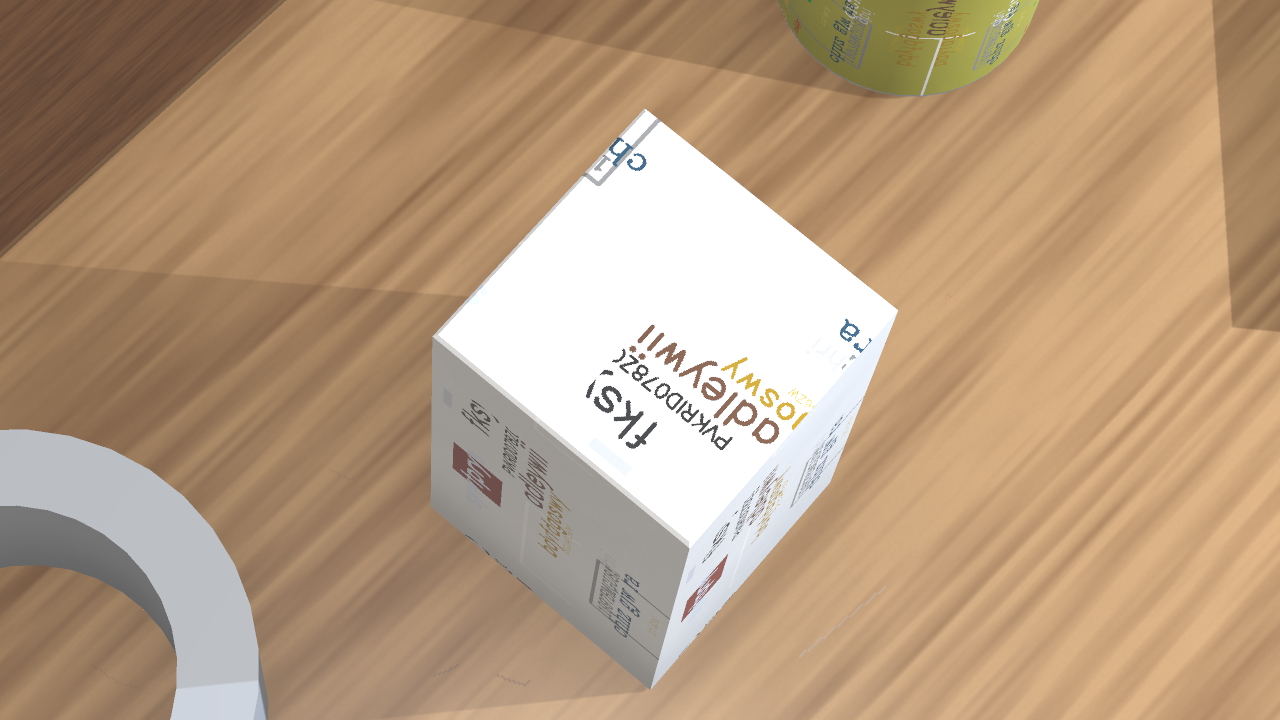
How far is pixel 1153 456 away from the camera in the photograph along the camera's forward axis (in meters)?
0.79

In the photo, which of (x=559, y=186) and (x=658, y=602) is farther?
(x=559, y=186)

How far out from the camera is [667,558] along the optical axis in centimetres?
67.1

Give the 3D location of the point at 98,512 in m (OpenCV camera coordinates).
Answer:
(-0.118, 0.033, 0.723)

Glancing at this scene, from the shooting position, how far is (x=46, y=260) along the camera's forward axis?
31.20 inches

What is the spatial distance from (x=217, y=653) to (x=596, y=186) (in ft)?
0.44

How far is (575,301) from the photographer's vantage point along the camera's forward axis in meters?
0.67

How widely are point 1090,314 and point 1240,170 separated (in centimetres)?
5.5

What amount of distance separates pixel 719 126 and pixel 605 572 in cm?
14.7

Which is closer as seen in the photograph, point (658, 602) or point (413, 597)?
point (658, 602)

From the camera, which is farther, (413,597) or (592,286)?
(413,597)

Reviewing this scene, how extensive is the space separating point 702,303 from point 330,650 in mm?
149

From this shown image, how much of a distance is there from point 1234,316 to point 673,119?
0.14 meters

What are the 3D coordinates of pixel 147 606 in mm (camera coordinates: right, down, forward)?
(-112, 56, 757)

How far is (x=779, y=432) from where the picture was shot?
26.08 inches

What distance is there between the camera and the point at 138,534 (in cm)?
72.2

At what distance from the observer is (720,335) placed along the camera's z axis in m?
0.67

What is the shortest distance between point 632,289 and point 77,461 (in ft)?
0.46

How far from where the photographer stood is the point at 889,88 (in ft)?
2.67

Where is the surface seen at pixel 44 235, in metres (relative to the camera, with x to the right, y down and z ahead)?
(-0.142, -0.030, 0.794)

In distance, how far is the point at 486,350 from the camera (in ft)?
2.18
